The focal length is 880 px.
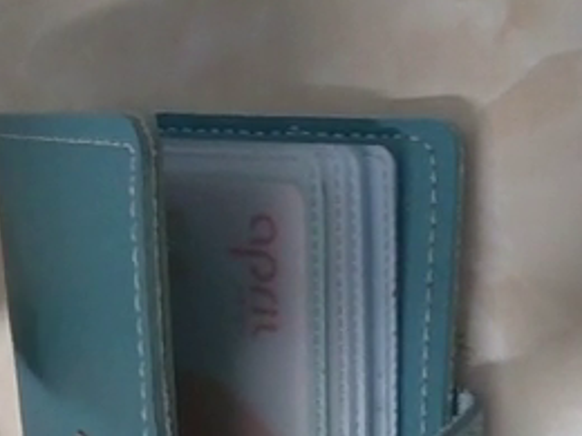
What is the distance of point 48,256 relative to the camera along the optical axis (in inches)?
5.33

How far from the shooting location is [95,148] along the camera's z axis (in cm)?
12.0

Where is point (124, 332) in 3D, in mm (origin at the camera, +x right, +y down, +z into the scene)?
(-23, 16, 122)

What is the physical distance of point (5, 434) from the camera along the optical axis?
0.201 m

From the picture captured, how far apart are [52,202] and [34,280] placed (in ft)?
0.052

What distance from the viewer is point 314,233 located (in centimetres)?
13.3

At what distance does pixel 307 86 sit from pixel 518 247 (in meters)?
0.043

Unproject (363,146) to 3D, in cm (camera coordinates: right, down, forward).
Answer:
(1.1, -1.0, 13.0)

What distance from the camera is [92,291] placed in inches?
4.96

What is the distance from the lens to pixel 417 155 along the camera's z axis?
0.130m

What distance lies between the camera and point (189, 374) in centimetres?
14.7

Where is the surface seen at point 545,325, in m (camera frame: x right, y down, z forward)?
(0.038, 0.016, 0.128)

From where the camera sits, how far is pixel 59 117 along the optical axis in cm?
12.6

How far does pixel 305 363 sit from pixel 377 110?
41 millimetres

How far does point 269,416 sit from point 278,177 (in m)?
0.038

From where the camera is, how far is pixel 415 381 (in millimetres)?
131
